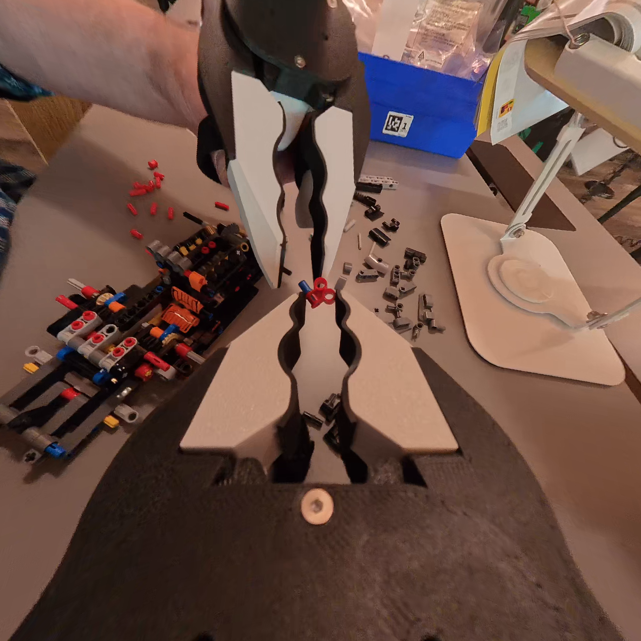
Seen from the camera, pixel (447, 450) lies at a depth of 63 mm.
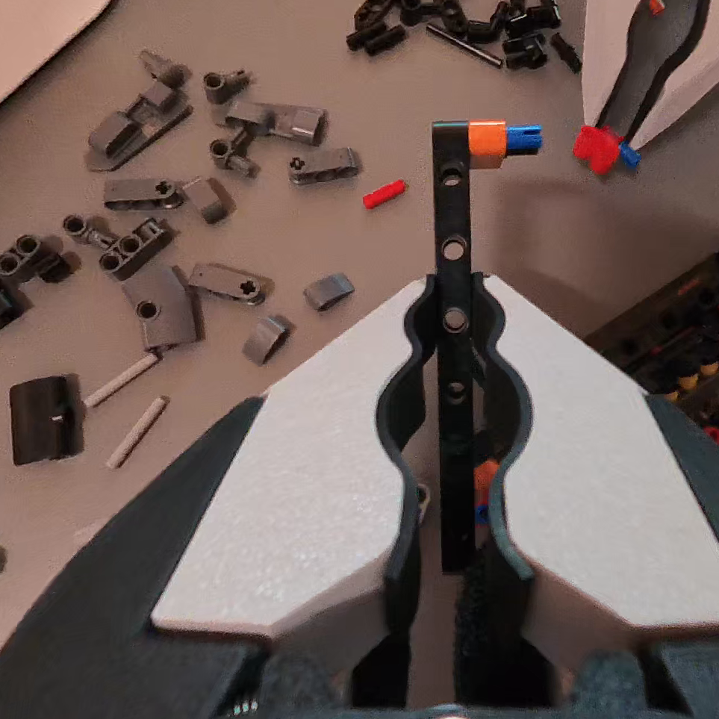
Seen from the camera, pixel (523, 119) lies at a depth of 219 mm.
